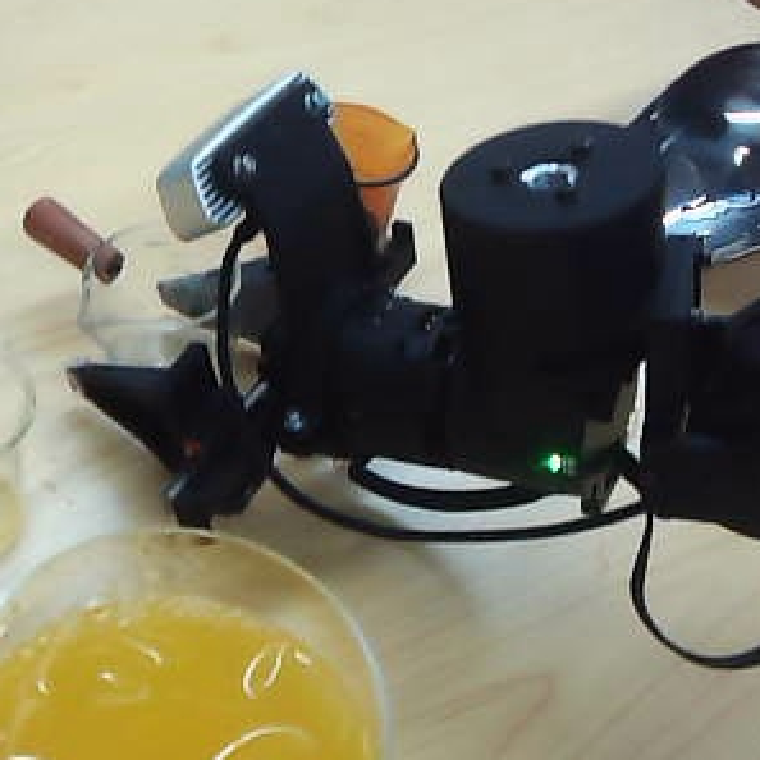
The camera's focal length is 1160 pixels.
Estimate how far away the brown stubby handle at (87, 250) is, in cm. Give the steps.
Physical size ≈ 4.9 cm
Edges: (28, 208), (120, 273)
Size in the image = sqrt((120 - 28)^2 + (273 - 208)^2) = 113 px
Distance from the camera = focal length * physical size / size in the image = 1160 * 4.9 / 113 = 50.3 cm
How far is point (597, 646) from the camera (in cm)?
42.6
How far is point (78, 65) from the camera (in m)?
0.616
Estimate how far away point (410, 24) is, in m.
0.685
